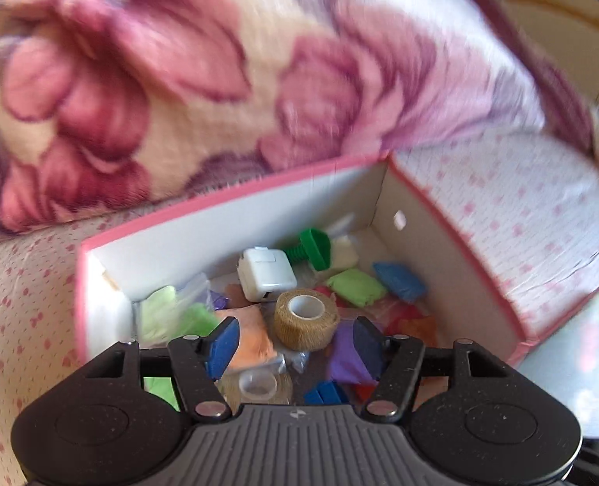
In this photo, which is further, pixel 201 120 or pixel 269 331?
pixel 201 120

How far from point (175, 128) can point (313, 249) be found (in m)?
0.201

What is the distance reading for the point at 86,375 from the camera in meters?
0.060

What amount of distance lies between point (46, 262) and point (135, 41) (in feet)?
1.033

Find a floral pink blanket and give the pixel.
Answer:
[220, 90]

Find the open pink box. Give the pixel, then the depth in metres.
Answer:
[238,190], 0.222 metres

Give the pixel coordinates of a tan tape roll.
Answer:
(305, 318)

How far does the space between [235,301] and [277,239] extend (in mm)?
71

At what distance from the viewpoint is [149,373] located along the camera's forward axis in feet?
0.274

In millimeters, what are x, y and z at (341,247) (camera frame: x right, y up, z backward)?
(44, -5, -301)

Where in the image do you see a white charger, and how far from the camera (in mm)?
(266, 277), 251 mm

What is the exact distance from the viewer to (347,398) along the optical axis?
0.195m

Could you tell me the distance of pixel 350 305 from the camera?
0.833 ft

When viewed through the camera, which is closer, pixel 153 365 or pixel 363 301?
pixel 153 365

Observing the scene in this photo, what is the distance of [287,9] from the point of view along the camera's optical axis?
24.5 cm

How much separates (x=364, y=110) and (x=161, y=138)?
0.242 metres

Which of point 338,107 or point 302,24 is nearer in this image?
point 302,24

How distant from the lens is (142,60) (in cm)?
21.9

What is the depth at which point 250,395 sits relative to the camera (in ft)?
0.627

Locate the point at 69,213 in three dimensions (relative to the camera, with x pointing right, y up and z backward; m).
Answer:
(-0.314, 0.043, -0.306)

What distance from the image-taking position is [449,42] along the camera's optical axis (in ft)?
0.992

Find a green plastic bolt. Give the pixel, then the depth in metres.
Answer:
[312,249], 0.269 metres
